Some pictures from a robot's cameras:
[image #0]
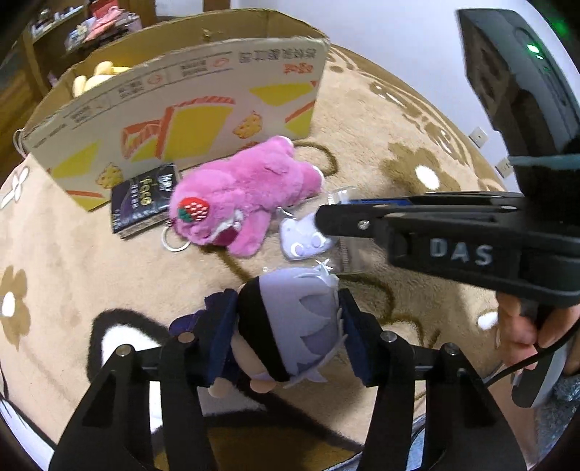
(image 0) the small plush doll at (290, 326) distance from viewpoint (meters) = 0.092
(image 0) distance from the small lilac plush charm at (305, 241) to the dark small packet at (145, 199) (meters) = 0.129
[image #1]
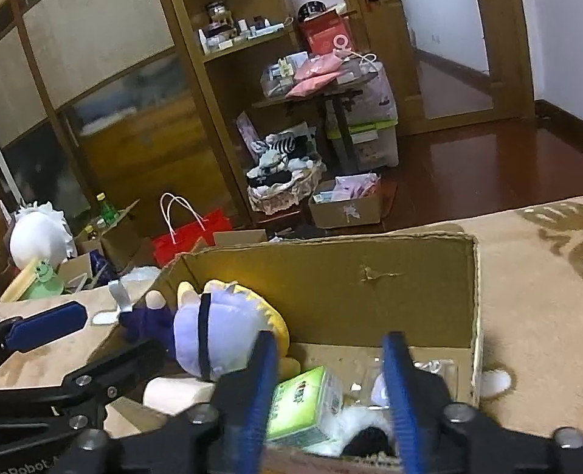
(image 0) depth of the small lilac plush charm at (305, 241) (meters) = 0.162
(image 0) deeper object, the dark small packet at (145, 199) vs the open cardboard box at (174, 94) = dark small packet
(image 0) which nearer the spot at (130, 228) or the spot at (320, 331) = spot at (320, 331)
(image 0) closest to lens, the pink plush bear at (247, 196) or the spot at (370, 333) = spot at (370, 333)
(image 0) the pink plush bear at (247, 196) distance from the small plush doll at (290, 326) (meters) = 0.086
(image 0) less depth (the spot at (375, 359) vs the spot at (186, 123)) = spot at (375, 359)
